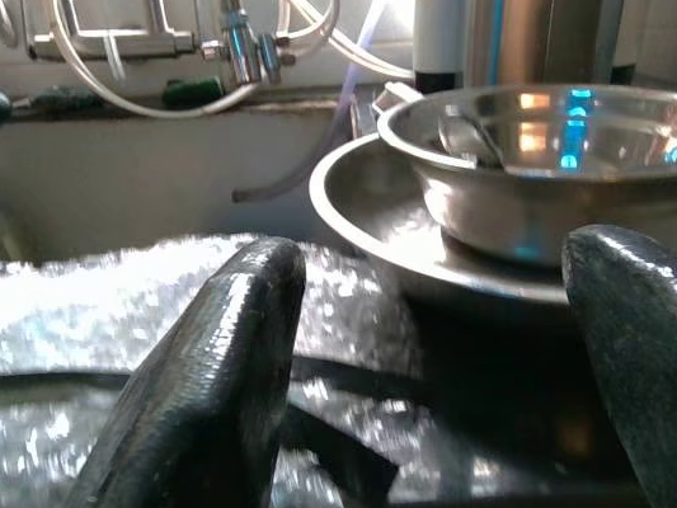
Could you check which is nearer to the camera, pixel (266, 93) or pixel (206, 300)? pixel (206, 300)
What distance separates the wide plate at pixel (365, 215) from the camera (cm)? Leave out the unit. 21.7
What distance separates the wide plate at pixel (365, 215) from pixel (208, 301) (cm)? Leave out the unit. 15.0
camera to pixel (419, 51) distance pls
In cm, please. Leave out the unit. 44.8
